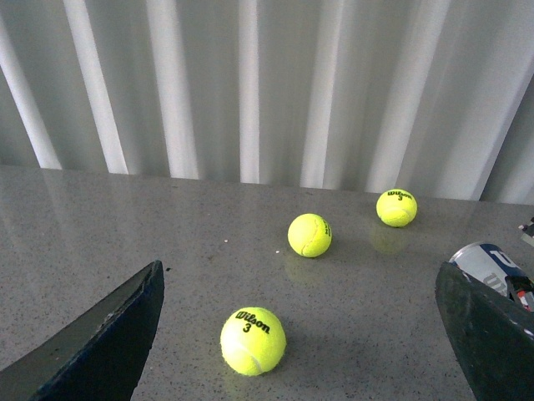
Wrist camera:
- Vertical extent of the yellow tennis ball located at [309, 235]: 2.5 inches
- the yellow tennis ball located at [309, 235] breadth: 2.5 inches
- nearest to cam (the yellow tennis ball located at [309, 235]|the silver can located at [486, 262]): The silver can
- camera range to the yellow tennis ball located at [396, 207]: 22.3 inches
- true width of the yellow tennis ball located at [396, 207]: 2.6 inches
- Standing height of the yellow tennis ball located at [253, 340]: 2.5 inches
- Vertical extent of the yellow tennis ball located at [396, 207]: 2.6 inches
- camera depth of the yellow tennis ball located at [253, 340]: 12.6 inches
